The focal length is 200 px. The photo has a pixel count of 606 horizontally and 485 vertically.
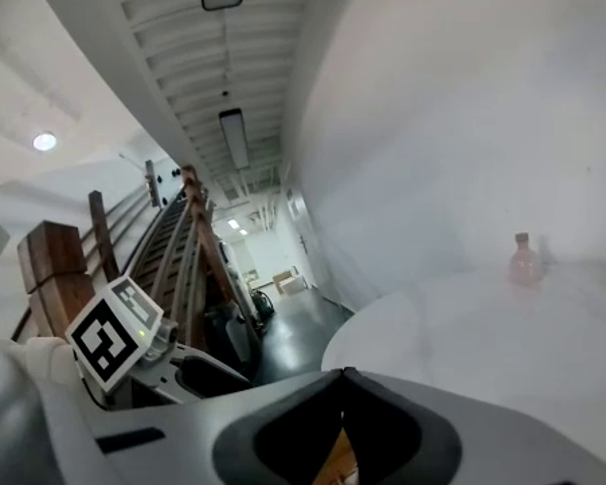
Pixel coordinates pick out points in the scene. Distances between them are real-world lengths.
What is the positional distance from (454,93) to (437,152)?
20.1cm

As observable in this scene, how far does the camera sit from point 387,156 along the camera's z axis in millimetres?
841

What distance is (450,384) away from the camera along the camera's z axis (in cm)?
17.0

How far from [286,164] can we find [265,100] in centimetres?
90.2

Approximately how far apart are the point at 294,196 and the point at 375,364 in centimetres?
266.2

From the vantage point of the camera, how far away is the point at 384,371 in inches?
9.91

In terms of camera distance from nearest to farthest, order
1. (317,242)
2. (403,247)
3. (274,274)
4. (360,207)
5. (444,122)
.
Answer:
(444,122) → (403,247) → (360,207) → (317,242) → (274,274)

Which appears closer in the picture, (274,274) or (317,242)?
(317,242)

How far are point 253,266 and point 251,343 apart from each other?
2.36 metres

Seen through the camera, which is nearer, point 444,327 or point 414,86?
point 444,327

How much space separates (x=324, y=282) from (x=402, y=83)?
2506mm

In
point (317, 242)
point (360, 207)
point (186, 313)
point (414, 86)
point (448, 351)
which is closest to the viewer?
point (448, 351)

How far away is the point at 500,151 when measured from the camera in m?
0.36

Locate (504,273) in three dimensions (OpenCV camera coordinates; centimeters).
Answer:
(49.4, 6.3, 34.9)

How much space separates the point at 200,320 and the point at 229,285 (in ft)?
2.85

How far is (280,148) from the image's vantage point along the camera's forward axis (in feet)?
9.49

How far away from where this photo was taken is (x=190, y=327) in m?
1.30

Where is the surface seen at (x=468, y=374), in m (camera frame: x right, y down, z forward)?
(0.204, 0.165, 0.169)

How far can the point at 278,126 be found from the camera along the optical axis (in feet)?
8.20

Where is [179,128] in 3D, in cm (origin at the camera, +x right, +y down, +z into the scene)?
(-123.4, -112.3, 181.6)

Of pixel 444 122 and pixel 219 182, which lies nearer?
pixel 444 122

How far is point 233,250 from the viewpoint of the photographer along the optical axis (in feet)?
13.94

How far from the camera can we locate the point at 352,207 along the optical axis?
1.33m
